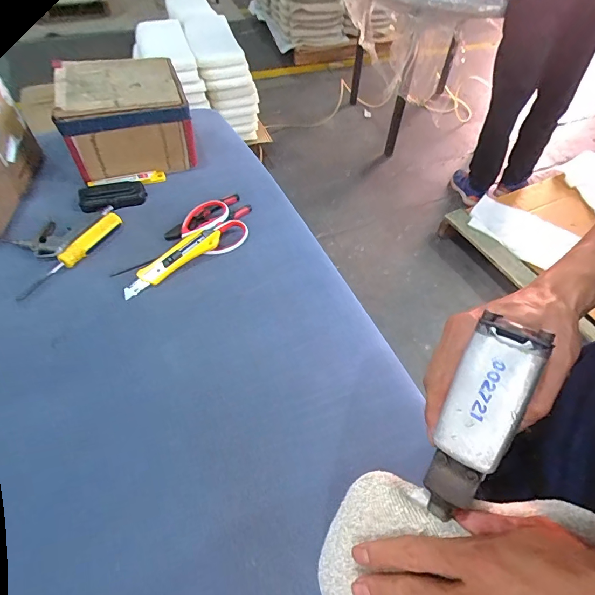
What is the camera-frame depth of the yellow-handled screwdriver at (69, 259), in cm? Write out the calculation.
Edges: (16, 300), (117, 214)
Real span across the view ~ 20.1 cm
Apparent span = sqrt((117 - 16)**2 + (300 - 214)**2) = 133 px
Focal length ~ 390 px
Distance from the camera = focal length * real span / apparent span = 390 * 20.1 / 133 = 58.9 cm
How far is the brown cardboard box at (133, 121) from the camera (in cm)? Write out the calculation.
Edges: (52, 121), (192, 121)
Real span across the view ~ 26.1 cm
Apparent span = 192 - 52 = 140 px
Distance from the camera = focal length * real span / apparent span = 390 * 26.1 / 140 = 72.7 cm
